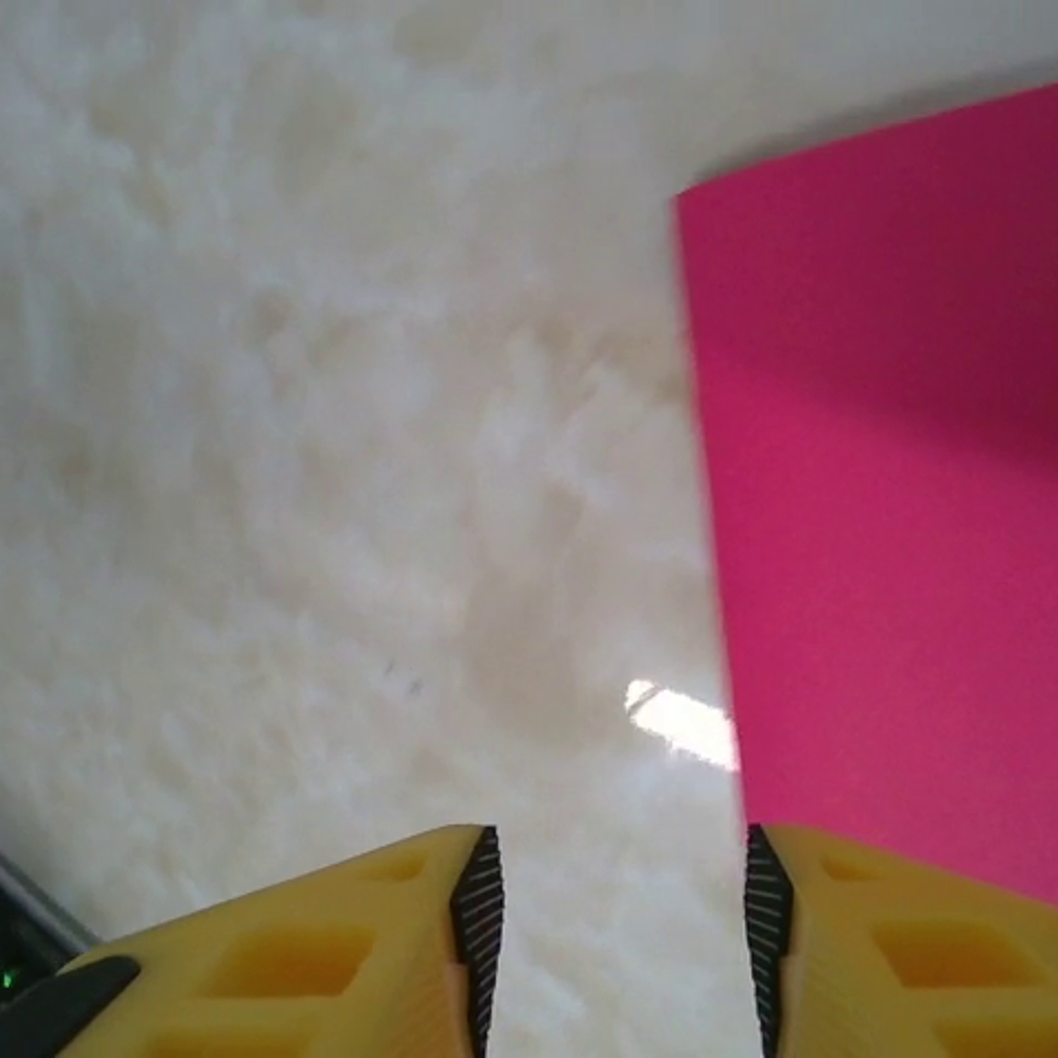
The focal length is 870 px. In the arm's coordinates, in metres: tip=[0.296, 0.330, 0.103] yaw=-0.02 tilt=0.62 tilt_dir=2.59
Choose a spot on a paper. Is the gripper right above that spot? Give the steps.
Paper: pixel (979, 358)
Going straight down, the gripper lands at: (863, 656)
Error right in the picture ≈ 0.019 m
Error up in the picture ≈ 0.057 m
Picture right, in the arm's axes = (cos(yaw), sin(yaw)) = (cos(-0.02), sin(-0.02)) = (1.000, -0.020)
Picture up, in the arm's axes = (-sin(yaw), cos(yaw)) = (0.020, 1.000)
Move = error right × picture right + error up × picture up = 0.019 × (1.000, -0.020) + 0.057 × (0.020, 1.000) = (0.020, 0.057) m
Goal = tip + move = (0.296, 0.330) + (0.020, 0.057) = (0.316, 0.387) m
Length of the move = √(0.020² + 0.057²) = 0.060 m
Lined up (within 0.02 m)? 0.060 ≥ 0.02, so no
